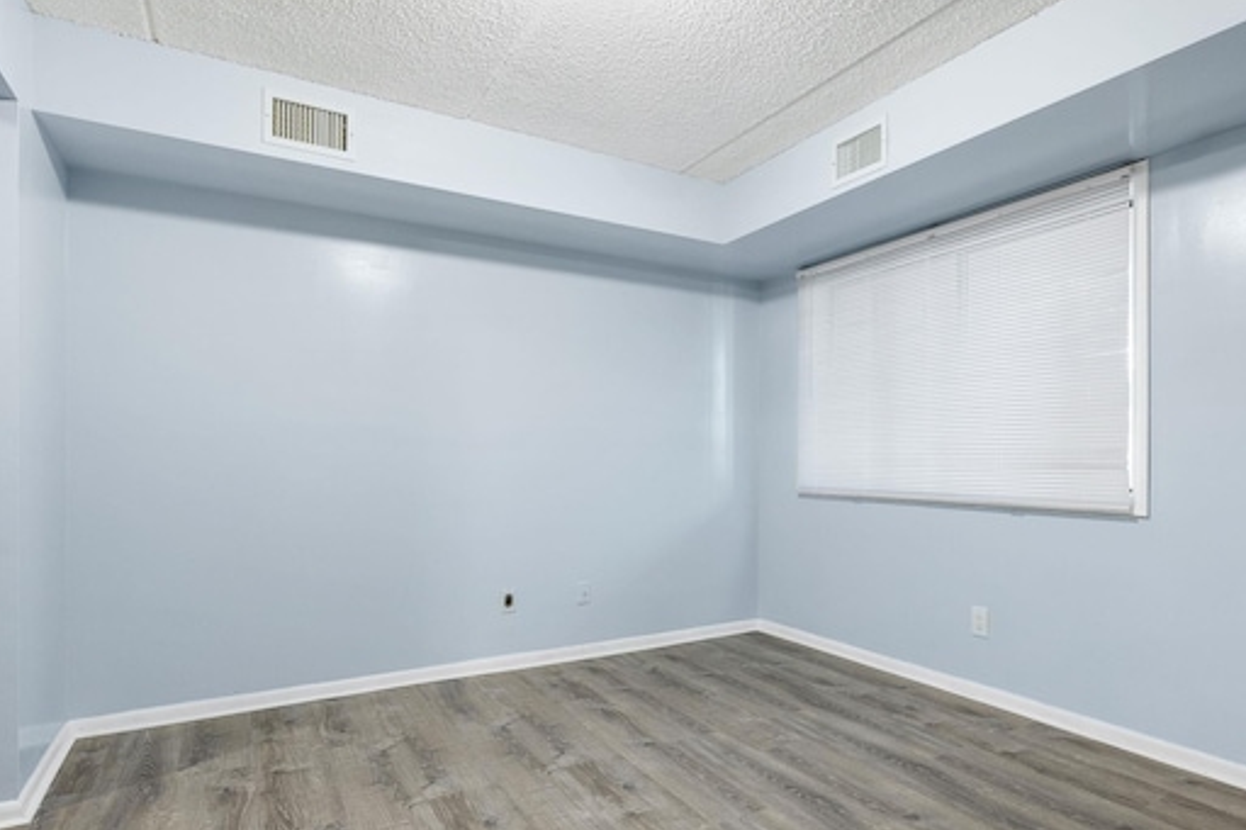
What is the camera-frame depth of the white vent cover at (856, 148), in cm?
320.3
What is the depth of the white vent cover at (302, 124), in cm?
295.7
